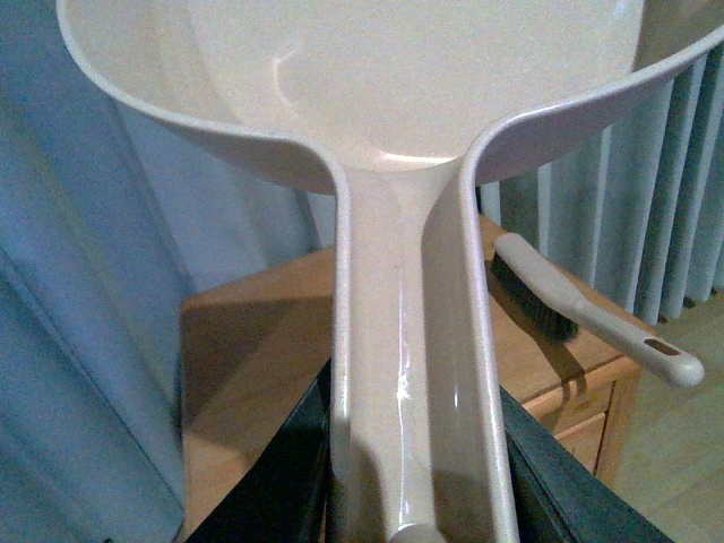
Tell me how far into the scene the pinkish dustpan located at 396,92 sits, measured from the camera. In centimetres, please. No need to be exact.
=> Approximately 17 cm.
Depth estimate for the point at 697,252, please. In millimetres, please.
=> Approximately 1042 mm.
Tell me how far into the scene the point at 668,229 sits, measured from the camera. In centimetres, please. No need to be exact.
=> Approximately 95 cm.
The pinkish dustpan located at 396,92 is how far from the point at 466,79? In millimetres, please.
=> Approximately 27 mm.
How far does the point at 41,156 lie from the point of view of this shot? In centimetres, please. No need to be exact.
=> Approximately 50 cm.
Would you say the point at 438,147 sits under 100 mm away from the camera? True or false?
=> False.
